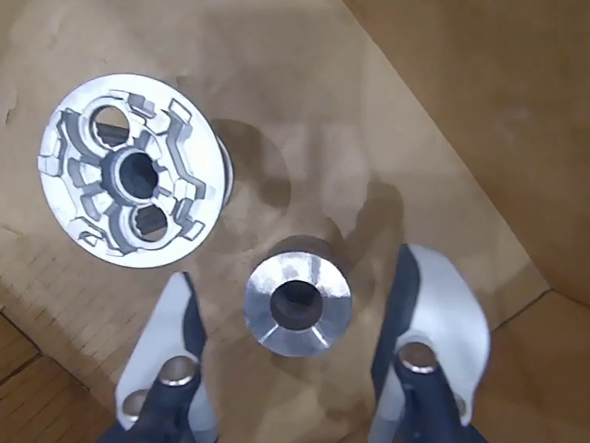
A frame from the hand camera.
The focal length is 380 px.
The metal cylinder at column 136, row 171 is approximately 6.0 centimetres in width.
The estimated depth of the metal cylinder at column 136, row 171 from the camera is 12.6 centimetres.
